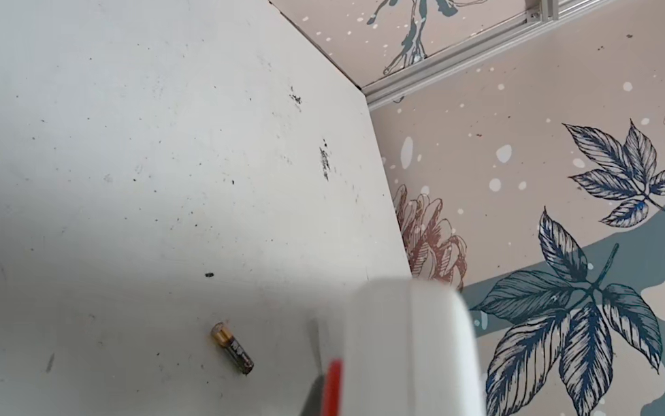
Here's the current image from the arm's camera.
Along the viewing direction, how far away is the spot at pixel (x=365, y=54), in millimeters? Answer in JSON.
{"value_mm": 880}
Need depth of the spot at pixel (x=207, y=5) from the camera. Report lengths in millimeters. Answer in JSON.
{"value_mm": 489}
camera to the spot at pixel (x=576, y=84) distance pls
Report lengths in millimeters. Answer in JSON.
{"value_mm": 817}
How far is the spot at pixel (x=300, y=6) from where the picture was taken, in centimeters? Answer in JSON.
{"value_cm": 72.0}
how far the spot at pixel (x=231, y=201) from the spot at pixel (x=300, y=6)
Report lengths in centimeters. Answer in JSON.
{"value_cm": 41.9}
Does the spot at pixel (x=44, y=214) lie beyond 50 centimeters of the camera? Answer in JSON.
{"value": false}
